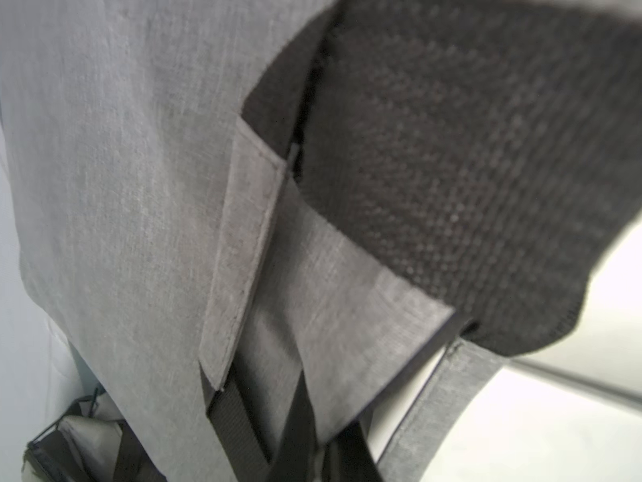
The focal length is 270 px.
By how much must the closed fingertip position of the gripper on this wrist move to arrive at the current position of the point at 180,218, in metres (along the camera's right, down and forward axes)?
(-0.053, -0.056, 0.006)

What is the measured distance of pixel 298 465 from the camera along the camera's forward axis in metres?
0.060

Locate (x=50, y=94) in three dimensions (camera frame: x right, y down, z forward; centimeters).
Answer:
(-13.1, -6.6, 12.8)

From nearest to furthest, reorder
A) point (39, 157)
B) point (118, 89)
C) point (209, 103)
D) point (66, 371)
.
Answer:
point (209, 103) < point (118, 89) < point (39, 157) < point (66, 371)

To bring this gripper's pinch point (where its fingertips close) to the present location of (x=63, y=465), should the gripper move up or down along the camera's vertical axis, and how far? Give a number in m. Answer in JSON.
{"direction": "down", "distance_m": 0.131}

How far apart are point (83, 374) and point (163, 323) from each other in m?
0.308

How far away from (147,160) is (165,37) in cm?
4.2

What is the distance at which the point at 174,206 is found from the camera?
103 mm

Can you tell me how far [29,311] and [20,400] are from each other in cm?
8.4

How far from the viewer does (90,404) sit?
30.1 cm

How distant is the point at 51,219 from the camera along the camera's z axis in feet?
0.532

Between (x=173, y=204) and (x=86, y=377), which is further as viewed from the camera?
(x=86, y=377)

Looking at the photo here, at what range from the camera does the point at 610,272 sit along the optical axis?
0.288 feet

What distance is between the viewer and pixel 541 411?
110mm

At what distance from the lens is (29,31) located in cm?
12.4

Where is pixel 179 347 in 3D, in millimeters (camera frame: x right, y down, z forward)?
(-65, 45, 123)

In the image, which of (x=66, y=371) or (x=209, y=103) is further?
(x=66, y=371)

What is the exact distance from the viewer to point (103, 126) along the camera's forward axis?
11.4cm

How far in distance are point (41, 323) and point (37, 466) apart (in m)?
0.127

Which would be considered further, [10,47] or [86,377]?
[86,377]

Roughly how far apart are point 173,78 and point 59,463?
32.0 cm

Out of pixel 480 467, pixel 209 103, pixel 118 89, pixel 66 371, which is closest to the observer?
pixel 209 103

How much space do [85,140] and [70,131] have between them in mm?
13

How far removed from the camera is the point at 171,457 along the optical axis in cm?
16.9

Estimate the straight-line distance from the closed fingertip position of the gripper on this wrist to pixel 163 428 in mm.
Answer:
126

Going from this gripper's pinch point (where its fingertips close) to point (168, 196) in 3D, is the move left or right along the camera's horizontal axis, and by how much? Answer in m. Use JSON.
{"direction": "left", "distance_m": 0.058}

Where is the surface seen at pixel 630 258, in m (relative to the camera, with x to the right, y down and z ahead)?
(0.096, 0.005, 0.085)
